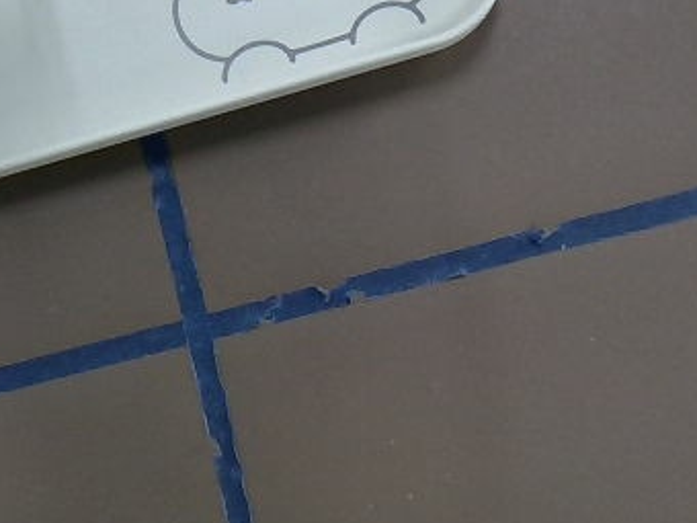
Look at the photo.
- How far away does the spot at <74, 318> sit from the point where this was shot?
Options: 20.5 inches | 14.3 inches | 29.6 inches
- 14.3 inches
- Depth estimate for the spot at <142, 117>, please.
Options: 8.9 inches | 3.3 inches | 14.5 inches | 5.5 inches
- 14.5 inches
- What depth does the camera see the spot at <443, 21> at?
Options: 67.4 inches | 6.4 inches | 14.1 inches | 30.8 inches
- 14.1 inches
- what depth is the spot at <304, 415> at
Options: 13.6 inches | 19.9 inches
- 13.6 inches
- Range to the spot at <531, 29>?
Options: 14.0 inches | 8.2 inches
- 14.0 inches
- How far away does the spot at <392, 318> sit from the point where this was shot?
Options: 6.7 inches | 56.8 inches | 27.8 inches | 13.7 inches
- 13.7 inches
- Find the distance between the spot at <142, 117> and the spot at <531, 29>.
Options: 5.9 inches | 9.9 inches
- 5.9 inches
